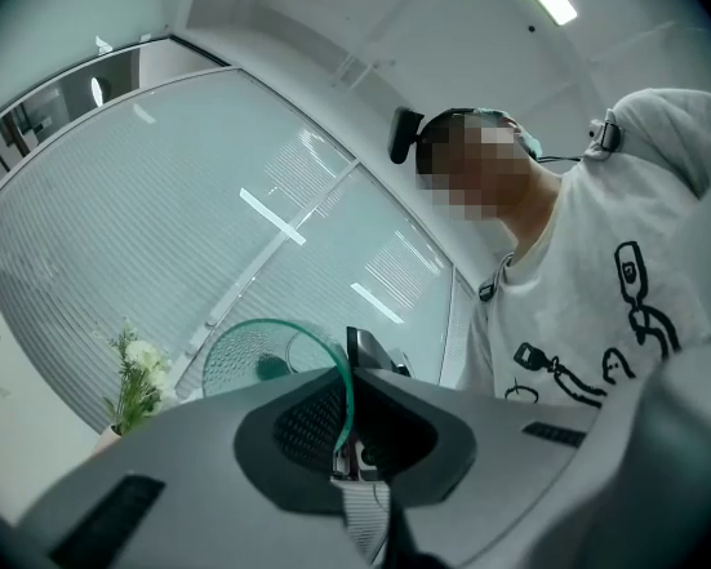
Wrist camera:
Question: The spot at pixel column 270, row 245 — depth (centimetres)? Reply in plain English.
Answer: The distance from the camera to the spot at pixel column 270, row 245 is 65.0 centimetres.

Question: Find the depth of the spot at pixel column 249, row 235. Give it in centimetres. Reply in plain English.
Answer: Along the camera's viewing axis, the spot at pixel column 249, row 235 is 61.4 centimetres out.

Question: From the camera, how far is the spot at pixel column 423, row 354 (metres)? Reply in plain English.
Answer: The z-distance from the camera to the spot at pixel column 423, row 354 is 1.004 metres.

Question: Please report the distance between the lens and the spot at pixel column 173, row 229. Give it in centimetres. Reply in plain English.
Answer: Seen from the camera, the spot at pixel column 173, row 229 lies at a depth of 45.8 centimetres.

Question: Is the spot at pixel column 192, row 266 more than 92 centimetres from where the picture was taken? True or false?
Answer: False.

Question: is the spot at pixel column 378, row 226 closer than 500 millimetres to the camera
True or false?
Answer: False.

